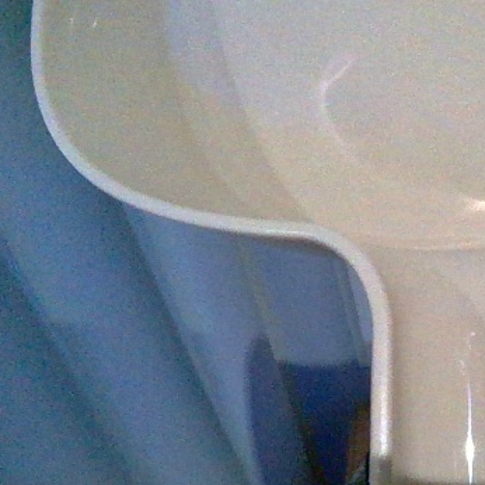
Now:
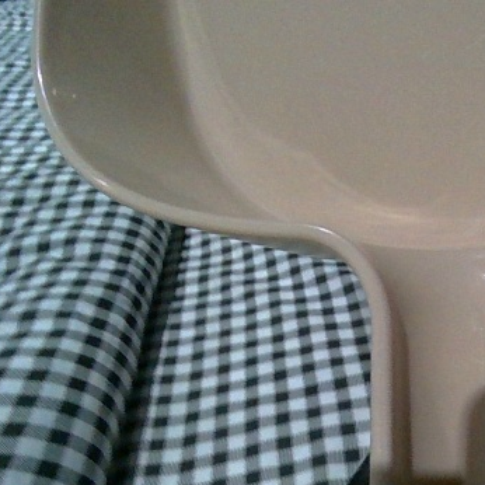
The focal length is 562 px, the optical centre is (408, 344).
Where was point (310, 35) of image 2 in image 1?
out of view
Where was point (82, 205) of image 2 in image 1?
out of view
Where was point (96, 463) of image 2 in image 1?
out of view
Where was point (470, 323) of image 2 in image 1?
moved
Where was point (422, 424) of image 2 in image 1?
moved
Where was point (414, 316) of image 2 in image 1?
moved
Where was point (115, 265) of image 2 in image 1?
out of view
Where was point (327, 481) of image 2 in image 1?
out of view
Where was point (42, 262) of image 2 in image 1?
out of view
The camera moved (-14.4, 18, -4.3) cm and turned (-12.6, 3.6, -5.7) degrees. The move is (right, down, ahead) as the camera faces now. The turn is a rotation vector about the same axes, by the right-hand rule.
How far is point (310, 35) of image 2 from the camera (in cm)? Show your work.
Same point in image 1: out of view, so can't triangulate
Estimated depth ≈ 17.2 cm
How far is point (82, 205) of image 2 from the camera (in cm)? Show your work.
Same point in image 1: out of view, so can't triangulate
Estimated depth ≈ 48.3 cm
